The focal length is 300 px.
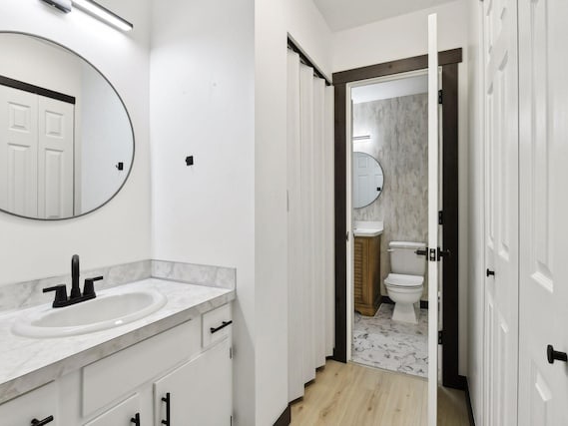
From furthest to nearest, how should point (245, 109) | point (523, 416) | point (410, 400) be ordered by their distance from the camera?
point (410, 400), point (245, 109), point (523, 416)

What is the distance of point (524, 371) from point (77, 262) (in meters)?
1.60

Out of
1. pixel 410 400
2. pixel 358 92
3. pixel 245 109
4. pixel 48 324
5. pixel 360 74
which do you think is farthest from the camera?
pixel 358 92

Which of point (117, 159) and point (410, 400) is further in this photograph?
point (410, 400)

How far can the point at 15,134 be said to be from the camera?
1.26 meters

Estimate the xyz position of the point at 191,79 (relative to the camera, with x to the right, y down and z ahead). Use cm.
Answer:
(-51, -73, 164)

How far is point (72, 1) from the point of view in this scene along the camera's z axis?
1.40 metres

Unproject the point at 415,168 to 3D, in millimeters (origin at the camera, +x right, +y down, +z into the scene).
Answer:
(1605, -547, 3629)

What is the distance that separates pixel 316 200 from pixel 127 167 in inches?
50.2

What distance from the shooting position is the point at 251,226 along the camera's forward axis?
1.46 meters

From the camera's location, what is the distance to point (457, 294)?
2124mm

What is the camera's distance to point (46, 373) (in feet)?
2.61

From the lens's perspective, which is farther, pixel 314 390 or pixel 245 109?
pixel 314 390

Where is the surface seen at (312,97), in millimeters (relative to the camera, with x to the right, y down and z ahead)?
(213, -852, 2199)

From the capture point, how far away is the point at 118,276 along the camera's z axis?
5.26ft

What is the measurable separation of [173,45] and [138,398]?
174 centimetres

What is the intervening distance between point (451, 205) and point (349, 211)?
29.3 inches

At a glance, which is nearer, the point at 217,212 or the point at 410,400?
the point at 217,212

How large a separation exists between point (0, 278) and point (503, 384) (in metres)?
1.90

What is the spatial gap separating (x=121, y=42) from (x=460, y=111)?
220 centimetres

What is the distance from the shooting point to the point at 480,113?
4.85ft

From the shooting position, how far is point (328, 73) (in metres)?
2.45

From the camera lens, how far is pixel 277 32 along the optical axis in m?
1.65
